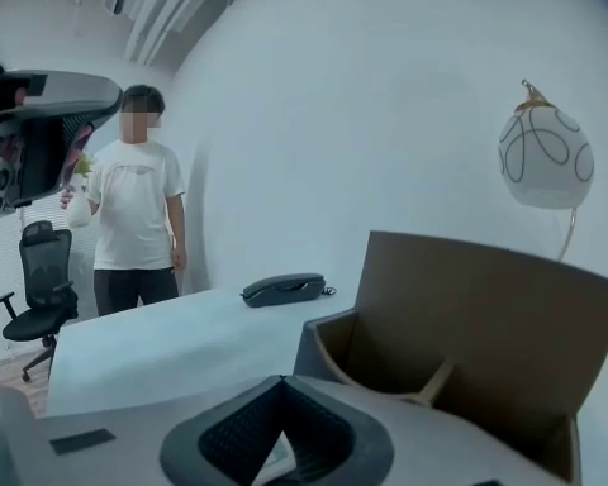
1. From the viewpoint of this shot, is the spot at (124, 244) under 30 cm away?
Nope
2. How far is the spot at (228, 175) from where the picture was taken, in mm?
847 mm
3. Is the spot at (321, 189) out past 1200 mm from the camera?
Nope
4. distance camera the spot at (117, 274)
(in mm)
627 mm
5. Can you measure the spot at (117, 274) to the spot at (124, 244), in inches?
5.6 in
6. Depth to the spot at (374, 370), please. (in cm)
11.7 cm
